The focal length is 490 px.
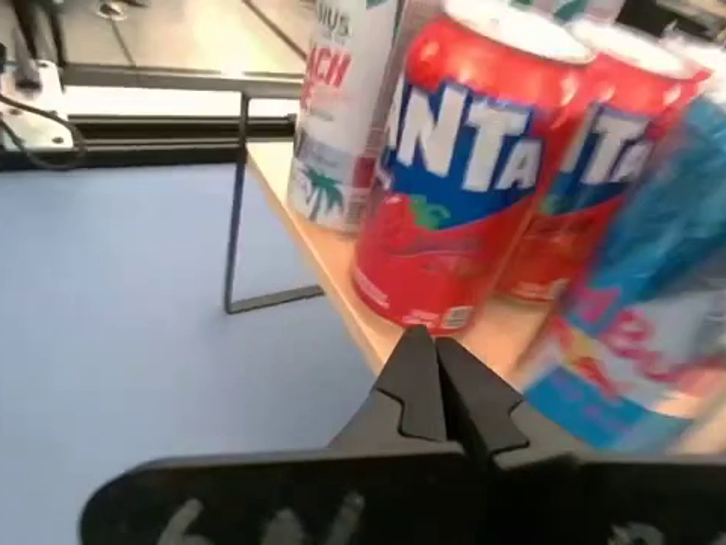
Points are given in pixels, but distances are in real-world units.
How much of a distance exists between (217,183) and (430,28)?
40.6 centimetres

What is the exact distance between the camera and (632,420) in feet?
0.445

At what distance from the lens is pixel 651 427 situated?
0.440 feet

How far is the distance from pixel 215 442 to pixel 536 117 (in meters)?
0.266

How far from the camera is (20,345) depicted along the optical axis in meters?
0.330

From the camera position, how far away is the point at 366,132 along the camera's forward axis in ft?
0.676

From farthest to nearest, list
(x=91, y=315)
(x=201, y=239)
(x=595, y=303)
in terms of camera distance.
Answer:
(x=201, y=239)
(x=91, y=315)
(x=595, y=303)

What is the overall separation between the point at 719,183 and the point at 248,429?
0.950 feet

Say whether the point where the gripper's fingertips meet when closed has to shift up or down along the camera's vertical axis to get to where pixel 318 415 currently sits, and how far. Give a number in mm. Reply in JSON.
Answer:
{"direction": "down", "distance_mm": 78}

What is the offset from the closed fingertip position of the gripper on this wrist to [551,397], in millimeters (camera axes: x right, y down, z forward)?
(42, 21, 45)

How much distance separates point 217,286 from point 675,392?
1.137 ft

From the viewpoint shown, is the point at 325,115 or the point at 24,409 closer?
the point at 325,115

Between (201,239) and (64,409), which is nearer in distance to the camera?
(64,409)

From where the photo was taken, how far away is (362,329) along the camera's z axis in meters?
0.197

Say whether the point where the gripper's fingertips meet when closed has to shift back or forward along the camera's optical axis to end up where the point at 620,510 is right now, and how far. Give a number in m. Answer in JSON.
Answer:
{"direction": "back", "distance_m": 0.072}

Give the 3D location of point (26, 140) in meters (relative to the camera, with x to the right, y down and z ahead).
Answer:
(-0.295, -0.116, 0.448)

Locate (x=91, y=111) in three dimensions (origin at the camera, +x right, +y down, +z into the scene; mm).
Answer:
(-285, -170, 533)

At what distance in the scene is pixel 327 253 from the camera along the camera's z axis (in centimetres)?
23.0

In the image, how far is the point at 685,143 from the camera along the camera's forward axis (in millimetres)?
110

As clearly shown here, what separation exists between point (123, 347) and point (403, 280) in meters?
0.249

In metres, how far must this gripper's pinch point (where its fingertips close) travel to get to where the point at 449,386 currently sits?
0.025

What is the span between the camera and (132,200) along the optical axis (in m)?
0.461

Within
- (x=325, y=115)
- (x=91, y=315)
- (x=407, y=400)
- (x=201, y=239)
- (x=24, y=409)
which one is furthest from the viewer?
(x=201, y=239)

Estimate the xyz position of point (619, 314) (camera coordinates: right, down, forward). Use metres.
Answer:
(0.070, 0.011, 0.129)

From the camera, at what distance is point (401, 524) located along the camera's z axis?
37mm

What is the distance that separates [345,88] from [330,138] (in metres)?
0.023

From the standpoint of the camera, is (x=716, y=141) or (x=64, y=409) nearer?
(x=716, y=141)
